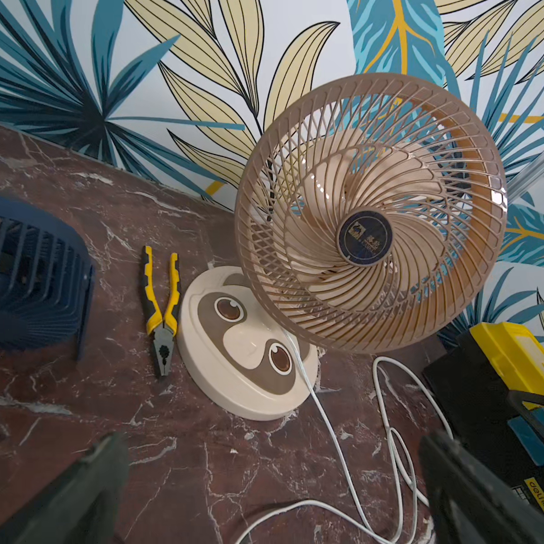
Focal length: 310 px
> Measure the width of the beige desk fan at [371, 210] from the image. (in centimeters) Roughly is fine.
approximately 23 cm
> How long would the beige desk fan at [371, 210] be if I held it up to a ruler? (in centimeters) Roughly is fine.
approximately 36 cm
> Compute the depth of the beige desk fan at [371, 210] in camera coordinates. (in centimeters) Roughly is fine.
approximately 29 cm
